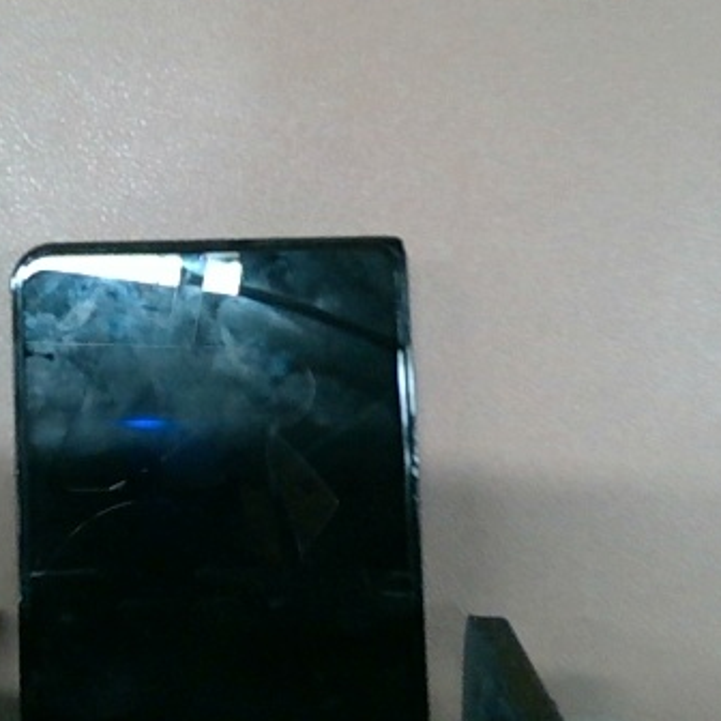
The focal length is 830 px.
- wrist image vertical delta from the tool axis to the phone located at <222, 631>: Up: 12 mm
